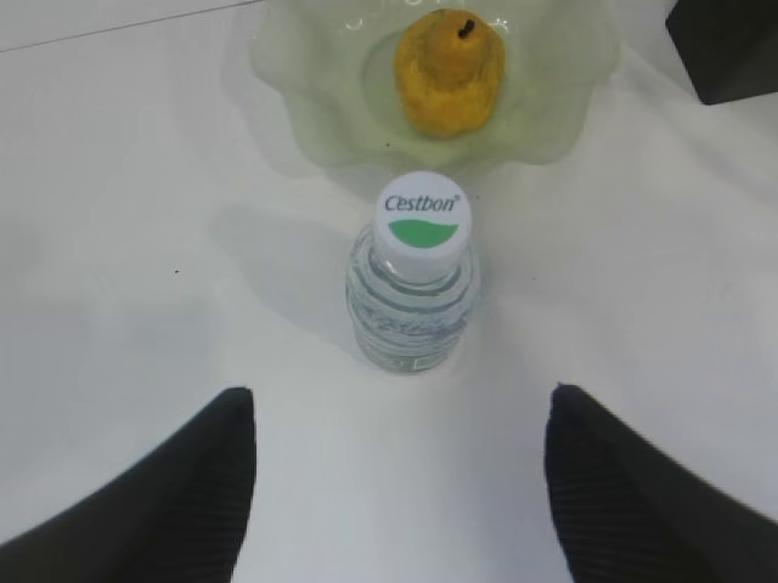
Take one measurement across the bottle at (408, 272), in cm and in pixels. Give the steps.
Actual size ≈ 5.2 cm
Opposite edges: (348, 272), (479, 272)
Size in pixels = 479 − 348 = 131 px
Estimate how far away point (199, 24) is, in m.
0.424
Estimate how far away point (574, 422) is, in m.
0.103
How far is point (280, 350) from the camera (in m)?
0.352
